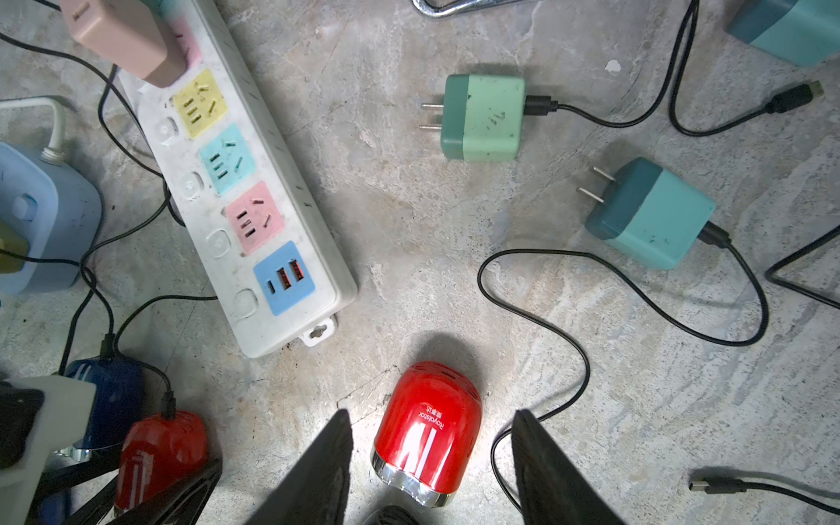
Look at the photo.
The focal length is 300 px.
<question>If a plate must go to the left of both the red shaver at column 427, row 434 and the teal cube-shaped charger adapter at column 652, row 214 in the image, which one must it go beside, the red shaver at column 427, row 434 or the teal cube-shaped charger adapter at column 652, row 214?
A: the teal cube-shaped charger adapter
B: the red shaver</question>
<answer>B</answer>
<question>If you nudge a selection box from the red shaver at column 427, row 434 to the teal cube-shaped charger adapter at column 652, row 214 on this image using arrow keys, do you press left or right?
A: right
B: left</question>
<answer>A</answer>
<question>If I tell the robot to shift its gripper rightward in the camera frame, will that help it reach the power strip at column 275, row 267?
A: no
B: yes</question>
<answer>A</answer>
